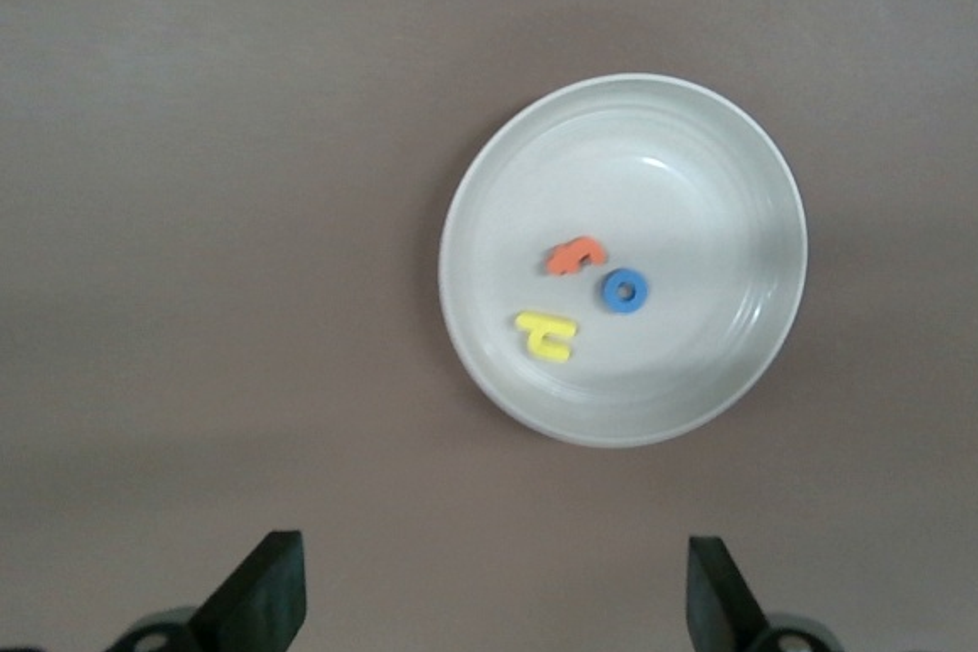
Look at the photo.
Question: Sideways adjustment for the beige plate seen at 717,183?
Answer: 0.107 m right

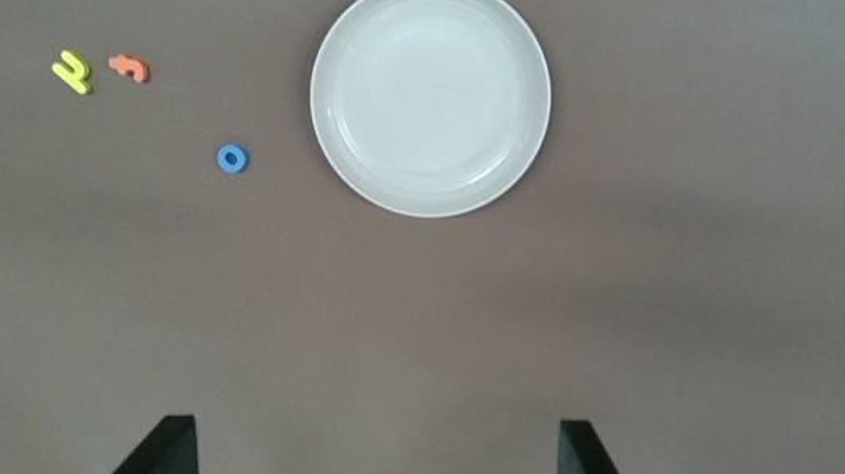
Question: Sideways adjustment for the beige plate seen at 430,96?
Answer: 0.020 m right

